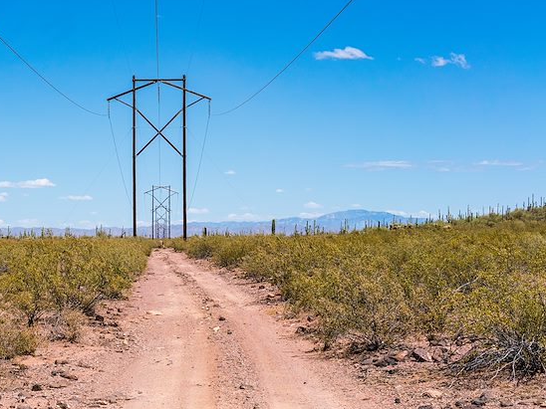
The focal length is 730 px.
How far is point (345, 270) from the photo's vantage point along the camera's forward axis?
1832 cm

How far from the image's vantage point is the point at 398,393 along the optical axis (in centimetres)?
1211

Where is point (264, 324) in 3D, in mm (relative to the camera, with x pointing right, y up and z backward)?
(-270, -3235, -19666)

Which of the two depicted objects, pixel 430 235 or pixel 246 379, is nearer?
pixel 246 379

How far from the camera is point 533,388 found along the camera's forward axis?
38.2 feet

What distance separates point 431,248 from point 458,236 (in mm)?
5165

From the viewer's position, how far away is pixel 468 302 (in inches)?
557

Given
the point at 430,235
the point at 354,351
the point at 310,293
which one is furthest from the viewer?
the point at 430,235

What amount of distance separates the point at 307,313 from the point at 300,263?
5.04m

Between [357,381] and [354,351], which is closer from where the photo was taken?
[357,381]

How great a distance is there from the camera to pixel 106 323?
63.1ft

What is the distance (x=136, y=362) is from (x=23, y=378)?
9.49 ft

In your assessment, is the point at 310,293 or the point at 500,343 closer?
the point at 500,343

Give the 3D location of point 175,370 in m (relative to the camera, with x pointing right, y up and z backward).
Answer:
(-1.90, -3.25, -14.05)

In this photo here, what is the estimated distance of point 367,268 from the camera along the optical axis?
729 inches

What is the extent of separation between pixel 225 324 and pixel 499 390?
30.1 ft

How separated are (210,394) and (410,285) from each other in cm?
688

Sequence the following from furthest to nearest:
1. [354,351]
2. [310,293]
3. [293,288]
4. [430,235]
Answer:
1. [430,235]
2. [293,288]
3. [310,293]
4. [354,351]

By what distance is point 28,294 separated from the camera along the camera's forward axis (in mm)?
16839

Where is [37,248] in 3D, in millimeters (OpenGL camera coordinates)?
(-8798, -1661, -26241)

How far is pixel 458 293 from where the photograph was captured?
50.4 ft

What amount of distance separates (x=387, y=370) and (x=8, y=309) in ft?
28.5

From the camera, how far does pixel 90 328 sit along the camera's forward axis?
18370 millimetres
